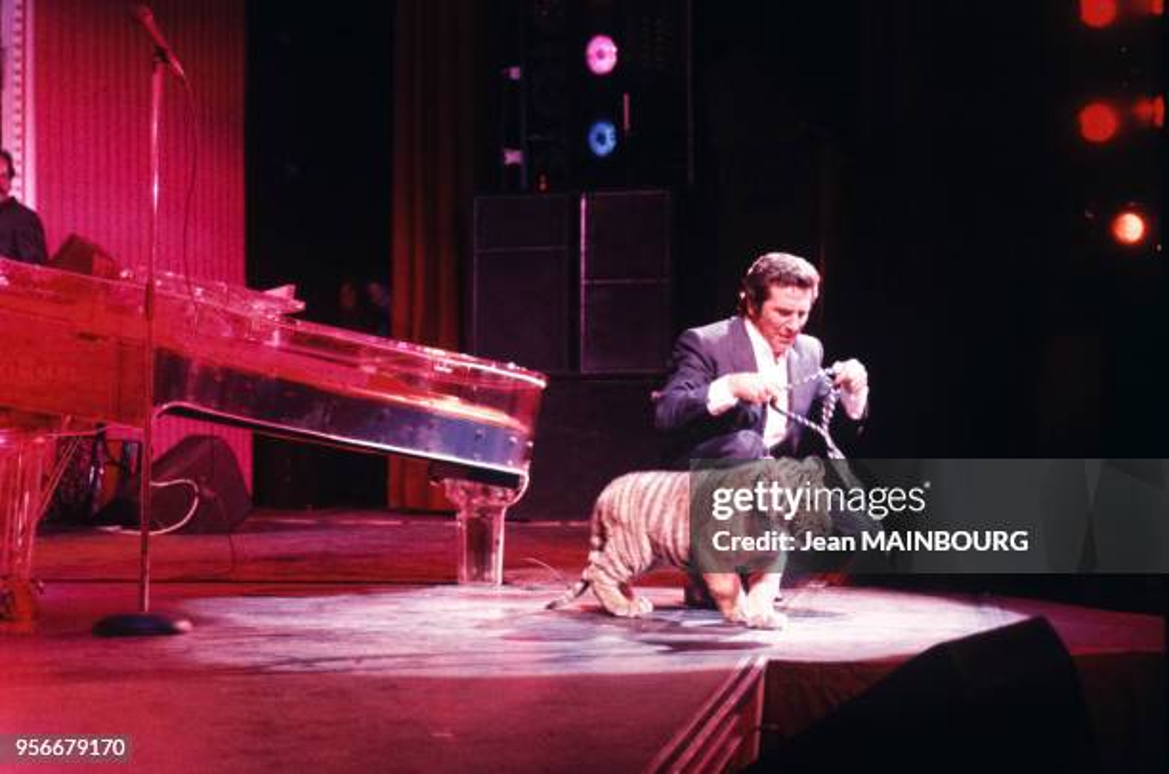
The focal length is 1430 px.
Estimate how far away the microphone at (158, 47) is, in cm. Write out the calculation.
Edge pixels: (138, 4), (181, 82)
True size across the view ≈ 23.6 cm
Size in the image = √((181 − 138)² + (82 − 4)²) = 89 px
Distance from the camera = focal length × true size / size in the image = 1430 × 23.6 / 89 = 379.2 cm
